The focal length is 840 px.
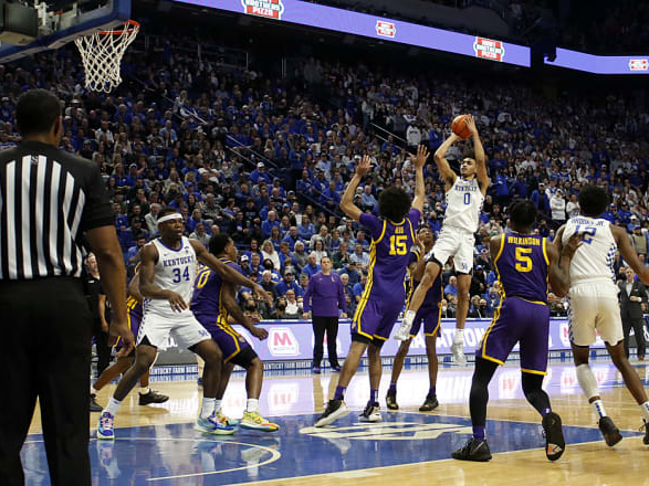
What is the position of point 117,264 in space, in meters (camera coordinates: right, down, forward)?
(-0.87, 0.09, 3.56)

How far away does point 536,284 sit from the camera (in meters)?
6.51

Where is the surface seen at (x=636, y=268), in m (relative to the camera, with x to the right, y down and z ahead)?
(2.63, 0.22, 7.04)

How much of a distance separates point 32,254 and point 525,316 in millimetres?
4113

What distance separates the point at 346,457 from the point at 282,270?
11.3m

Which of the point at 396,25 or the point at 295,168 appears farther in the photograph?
the point at 396,25

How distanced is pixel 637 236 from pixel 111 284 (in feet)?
76.5

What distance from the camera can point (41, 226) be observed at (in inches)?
133

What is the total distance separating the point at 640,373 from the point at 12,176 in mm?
13721

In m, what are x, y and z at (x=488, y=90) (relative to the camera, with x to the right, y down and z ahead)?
(6.30, -5.89, 32.22)

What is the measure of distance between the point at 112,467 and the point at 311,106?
66.8ft

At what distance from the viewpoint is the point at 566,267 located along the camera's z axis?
6.85m

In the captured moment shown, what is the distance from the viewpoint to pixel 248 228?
18220 millimetres

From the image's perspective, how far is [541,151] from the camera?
2978cm

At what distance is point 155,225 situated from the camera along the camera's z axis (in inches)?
645

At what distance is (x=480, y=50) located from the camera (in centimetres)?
2921

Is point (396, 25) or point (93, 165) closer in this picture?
point (93, 165)

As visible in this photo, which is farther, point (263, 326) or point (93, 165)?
point (263, 326)

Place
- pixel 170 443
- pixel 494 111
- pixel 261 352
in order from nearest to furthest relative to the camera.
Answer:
1. pixel 170 443
2. pixel 261 352
3. pixel 494 111

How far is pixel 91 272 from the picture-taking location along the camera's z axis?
36.4 ft

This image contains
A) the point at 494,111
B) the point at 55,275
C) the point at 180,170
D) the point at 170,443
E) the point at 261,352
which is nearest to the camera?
the point at 55,275

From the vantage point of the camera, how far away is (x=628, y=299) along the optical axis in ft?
60.9

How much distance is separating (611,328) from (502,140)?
74.3ft
